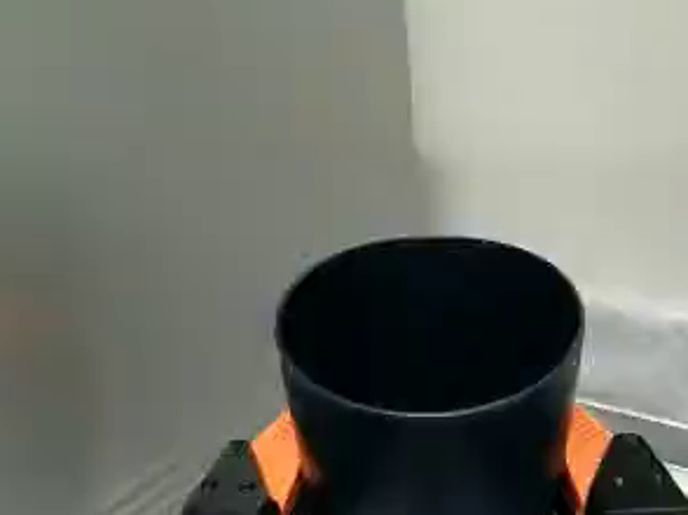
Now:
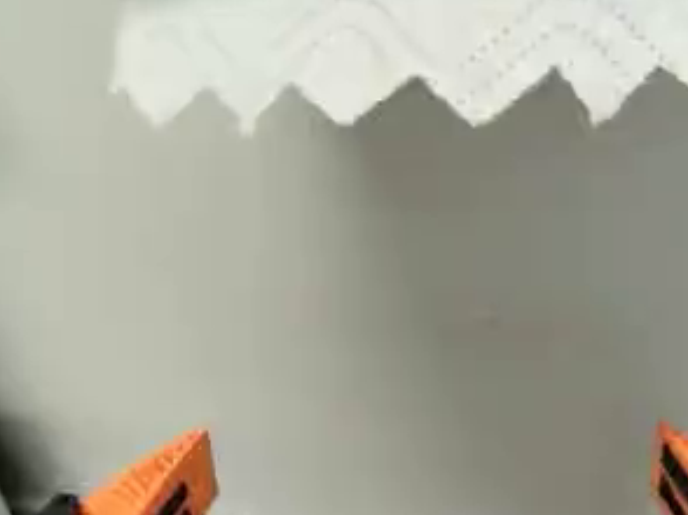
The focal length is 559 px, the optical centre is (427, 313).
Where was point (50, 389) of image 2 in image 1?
[461, 113]
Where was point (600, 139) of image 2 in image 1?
out of view
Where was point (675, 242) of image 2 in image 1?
out of view
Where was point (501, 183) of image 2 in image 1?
out of view
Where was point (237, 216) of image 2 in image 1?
out of view
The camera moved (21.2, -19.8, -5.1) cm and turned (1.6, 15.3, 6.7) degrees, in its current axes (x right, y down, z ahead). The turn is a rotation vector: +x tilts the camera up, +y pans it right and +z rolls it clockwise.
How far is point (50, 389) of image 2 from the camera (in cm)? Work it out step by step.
In image 1: (461, 113)
Lens distortion: small
With the camera's turn undone = (461, 113) rotated by (-1.6, -15.3, -6.7) degrees = (287, 132)
Shift in y = 132 - 389 = -257 px
Pixels from centre = 132 - 313 = -181 px
Depth = (focal length * move down - pixels from centre * move ahead) / shift = (559 * (-19.8) - (-181) * (-5.1)) / (-257) = (-11068.2 - 923.1) / (-257) = -11991.3 / (-257) = 46.7 cm
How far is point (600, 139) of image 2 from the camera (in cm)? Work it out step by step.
In image 1: out of view, so can't triangulate
Depth by eye ≈ 27.5 cm
